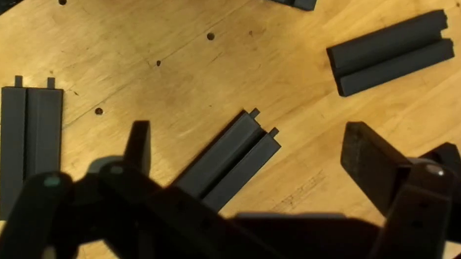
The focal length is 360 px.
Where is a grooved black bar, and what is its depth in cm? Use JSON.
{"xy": [13, 94], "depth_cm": 40.0}
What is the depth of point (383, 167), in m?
0.130
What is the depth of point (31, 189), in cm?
10.1
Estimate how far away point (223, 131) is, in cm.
44.2
